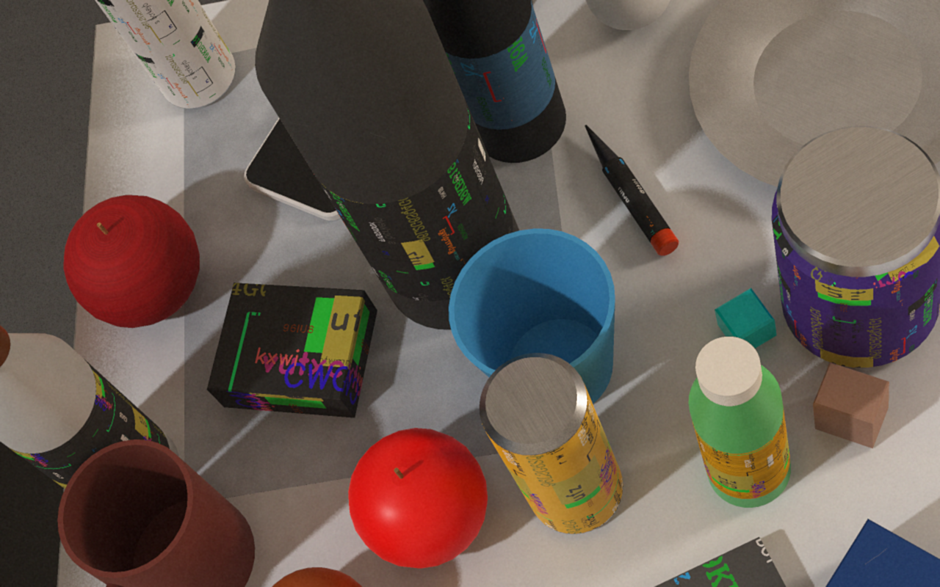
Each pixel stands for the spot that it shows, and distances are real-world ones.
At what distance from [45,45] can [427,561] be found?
1.711 m

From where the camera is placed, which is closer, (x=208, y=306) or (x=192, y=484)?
(x=192, y=484)

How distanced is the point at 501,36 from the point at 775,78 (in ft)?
0.630

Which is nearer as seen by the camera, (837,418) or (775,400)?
(775,400)

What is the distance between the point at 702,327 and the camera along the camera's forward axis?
905mm

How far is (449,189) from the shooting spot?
816 mm

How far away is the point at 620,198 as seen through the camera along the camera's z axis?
94.5 centimetres

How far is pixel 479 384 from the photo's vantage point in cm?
92.0

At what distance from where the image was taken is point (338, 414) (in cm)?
92.8

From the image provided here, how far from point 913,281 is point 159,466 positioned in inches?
16.29

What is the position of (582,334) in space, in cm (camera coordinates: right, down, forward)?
(6.5, 2.4, 91.5)

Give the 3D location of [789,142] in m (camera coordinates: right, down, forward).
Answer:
(0.189, -0.089, 0.939)

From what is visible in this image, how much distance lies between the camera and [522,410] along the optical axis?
2.496 feet

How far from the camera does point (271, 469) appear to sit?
0.927m

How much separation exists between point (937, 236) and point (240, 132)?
0.466m

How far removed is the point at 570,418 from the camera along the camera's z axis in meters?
0.753

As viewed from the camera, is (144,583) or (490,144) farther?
(490,144)
